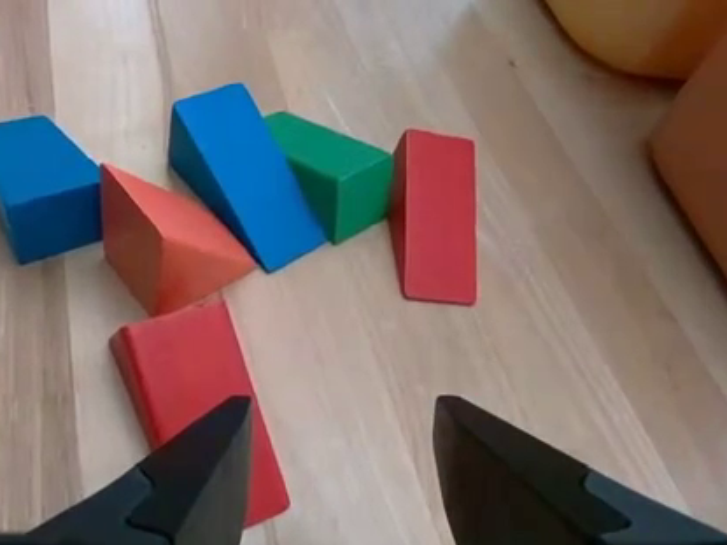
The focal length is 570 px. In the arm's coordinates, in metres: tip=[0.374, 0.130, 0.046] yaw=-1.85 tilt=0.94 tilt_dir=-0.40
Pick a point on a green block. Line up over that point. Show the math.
Green block: pixel (328, 172)
Where the gripper would land: (295, 494)
Offset right in the image ≈ 0.008 m
Offset up in the image ≈ 0.103 m
Image right, in the arm's axes = (cos(yaw), sin(yaw)) = (cos(-1.85), sin(-1.85)) = (-0.276, -0.961)
Image up, in the arm's axes = (-sin(yaw), cos(yaw)) = (0.961, -0.276)
Move = offset right × image right + offset up × image up = 0.008 × (-0.276, -0.961) + 0.103 × (0.961, -0.276) = (0.097, -0.036) m
Goal = tip + move = (0.374, 0.130) + (0.097, -0.036) = (0.471, 0.094) m
Distance to move = √(0.097² + (-0.036)²) = 0.103 m
Lined up before the move (within 0.02 m)? 0.103 ≥ 0.02, so no
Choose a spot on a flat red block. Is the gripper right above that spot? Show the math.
Flat red block: pixel (193, 395)
Where the gripper would land: (295, 494)
Offset right in the image ≈ -0.029 m
Offset up in the image ≈ 0.019 m
Image right, in the arm's axes = (cos(yaw), sin(yaw)) = (cos(-1.85), sin(-1.85)) = (-0.276, -0.961)
Image up, in the arm's axes = (-sin(yaw), cos(yaw)) = (0.961, -0.276)
Move = offset right × image right + offset up × image up = -0.029 × (-0.276, -0.961) + 0.019 × (0.961, -0.276) = (0.026, 0.023) m
Goal = tip + move = (0.374, 0.130) + (0.026, 0.023) = (0.400, 0.153) m
Distance to move = √(0.026² + 0.023²) = 0.035 m
Lined up (within 0.02 m)? 0.035 ≥ 0.02, so no
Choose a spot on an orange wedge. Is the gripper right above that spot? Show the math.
Orange wedge: pixel (163, 237)
Where the gripper would land: (295, 494)
Offset right in the image ≈ -0.041 m
Offset up in the image ≈ 0.052 m
Image right, in the arm's axes = (cos(yaw), sin(yaw)) = (cos(-1.85), sin(-1.85)) = (-0.276, -0.961)
Image up, in the arm's axes = (-sin(yaw), cos(yaw)) = (0.961, -0.276)
Move = offset right × image right + offset up × image up = -0.041 × (-0.276, -0.961) + 0.052 × (0.961, -0.276) = (0.061, 0.025) m
Goal = tip + move = (0.374, 0.130) + (0.061, 0.025) = (0.435, 0.155) m
Distance to move = √(0.061² + 0.025²) = 0.066 m
Lined up (within 0.02 m)? 0.066 ≥ 0.02, so no
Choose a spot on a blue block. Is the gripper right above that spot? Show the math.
Blue block: pixel (41, 162)
Where the gripper would land: (295, 494)
Offset right in the image ≈ -0.083 m
Offset up in the image ≈ 0.089 m
Image right, in the arm's axes = (cos(yaw), sin(yaw)) = (cos(-1.85), sin(-1.85)) = (-0.276, -0.961)
Image up, in the arm's axes = (-sin(yaw), cos(yaw)) = (0.961, -0.276)
Move = offset right × image right + offset up × image up = -0.083 × (-0.276, -0.961) + 0.089 × (0.961, -0.276) = (0.108, 0.055) m
Goal = tip + move = (0.374, 0.130) + (0.108, 0.055) = (0.482, 0.185) m
Distance to move = √(0.108² + 0.055²) = 0.121 m
Lined up (within 0.02 m)? 0.121 ≥ 0.02, so no
